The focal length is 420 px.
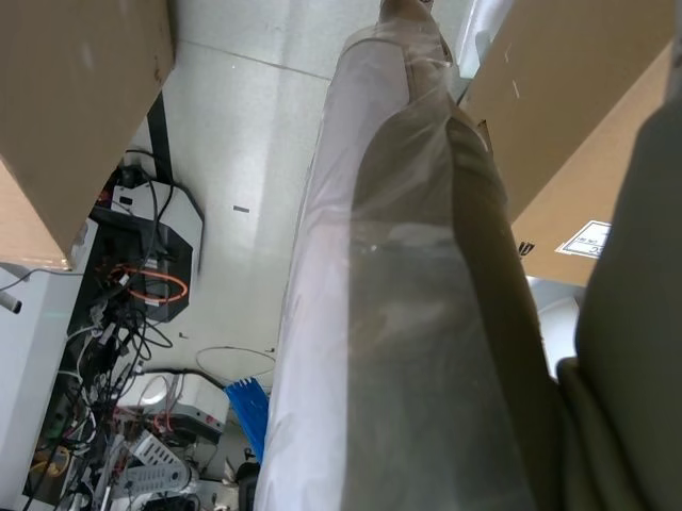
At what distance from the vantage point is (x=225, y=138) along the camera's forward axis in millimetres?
1038

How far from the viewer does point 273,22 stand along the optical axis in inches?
30.96

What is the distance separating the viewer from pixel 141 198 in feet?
3.51

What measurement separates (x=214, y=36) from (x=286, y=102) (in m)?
0.19

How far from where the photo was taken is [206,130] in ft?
3.35

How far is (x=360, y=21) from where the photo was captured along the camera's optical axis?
2.515 ft

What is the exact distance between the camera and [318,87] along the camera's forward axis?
0.89m

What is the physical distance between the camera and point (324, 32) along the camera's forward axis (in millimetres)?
790

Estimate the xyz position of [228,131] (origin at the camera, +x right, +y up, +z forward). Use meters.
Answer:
(-0.281, 0.302, 1.018)

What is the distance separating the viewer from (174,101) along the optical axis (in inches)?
37.72

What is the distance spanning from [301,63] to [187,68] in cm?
25.0

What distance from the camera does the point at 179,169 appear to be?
1.14 metres

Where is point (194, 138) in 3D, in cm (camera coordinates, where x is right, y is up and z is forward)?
(-37.5, 29.2, 104.8)

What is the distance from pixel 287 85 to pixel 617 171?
70.5cm

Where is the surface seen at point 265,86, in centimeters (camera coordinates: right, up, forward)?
(-16.9, 36.5, 90.4)
